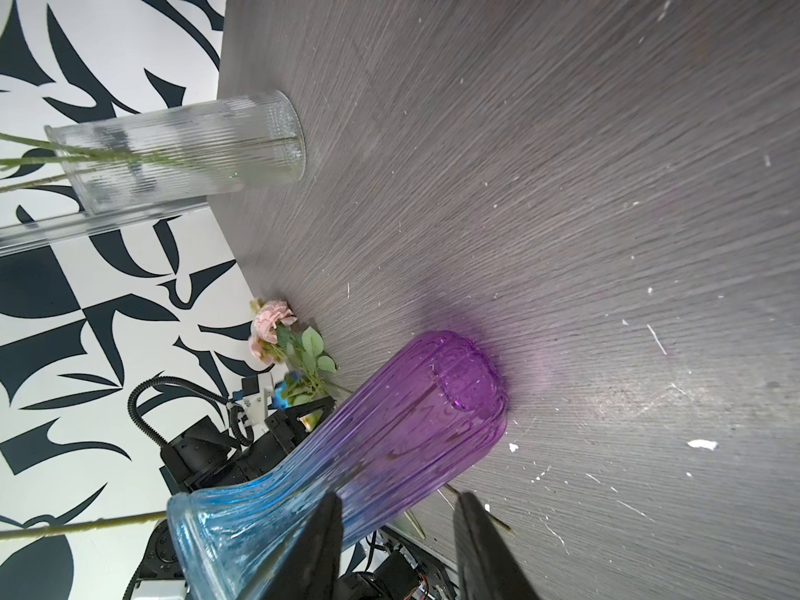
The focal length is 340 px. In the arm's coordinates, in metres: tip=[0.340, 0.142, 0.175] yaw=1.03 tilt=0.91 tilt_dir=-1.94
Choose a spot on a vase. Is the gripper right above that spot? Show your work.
Vase: pixel (399, 425)
Where the gripper would land: (640, 299)
Gap right in the picture ≈ -0.083 m
Gap up in the picture ≈ -0.101 m
Picture right, in the arm's axes = (cos(yaw), sin(yaw)) = (cos(1.03), sin(1.03)) = (0.515, 0.857)
Picture up, in the arm's axes = (-sin(yaw), cos(yaw)) = (-0.857, 0.515)
Move = gap right × picture right + gap up × picture up = -0.083 × (0.515, 0.857) + (-0.101) × (-0.857, 0.515) = (0.044, -0.123) m
Target = tip + move = (0.340, 0.142) + (0.044, -0.123) = (0.384, 0.019) m
Length of the move = √(0.044² + (-0.123)²) = 0.131 m
Lined up (within 0.02 m)? 0.131 ≥ 0.02, so no
